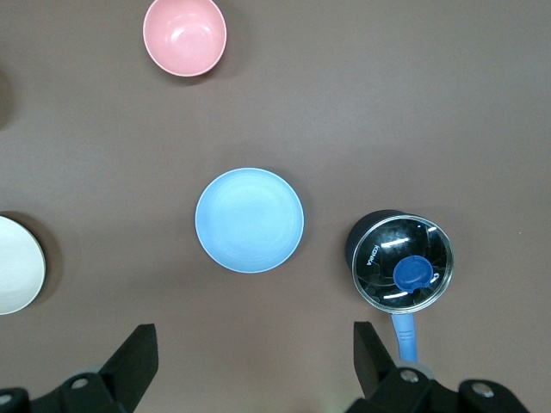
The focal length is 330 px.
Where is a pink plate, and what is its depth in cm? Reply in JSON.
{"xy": [184, 30], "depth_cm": 58.0}
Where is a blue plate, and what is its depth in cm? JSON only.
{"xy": [250, 215], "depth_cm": 63.2}
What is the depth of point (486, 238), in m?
0.636
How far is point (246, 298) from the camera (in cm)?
66.0
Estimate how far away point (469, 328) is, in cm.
66.3
